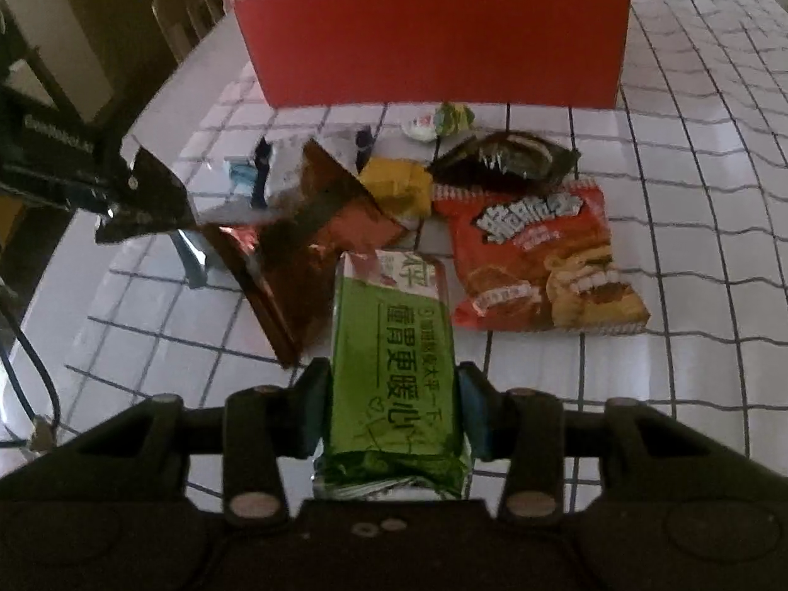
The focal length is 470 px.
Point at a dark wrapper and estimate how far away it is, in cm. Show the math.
Pixel: (506, 160)
Edges: (443, 153), (572, 170)
Apparent size = √((572 − 443)² + (170 − 153)²) = 130 px
Actual size ≈ 7.6 cm
Distance = focal length × actual size ÷ apparent size = 470 × 7.6 ÷ 130 = 27.5 cm
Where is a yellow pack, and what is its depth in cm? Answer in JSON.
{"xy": [399, 185], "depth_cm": 26.9}
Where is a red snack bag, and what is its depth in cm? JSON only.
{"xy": [538, 267], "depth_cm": 21.0}
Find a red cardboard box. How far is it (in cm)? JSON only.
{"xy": [437, 40], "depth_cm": 29.6}
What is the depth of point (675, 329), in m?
0.212
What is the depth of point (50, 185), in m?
0.164
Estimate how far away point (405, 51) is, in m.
0.309
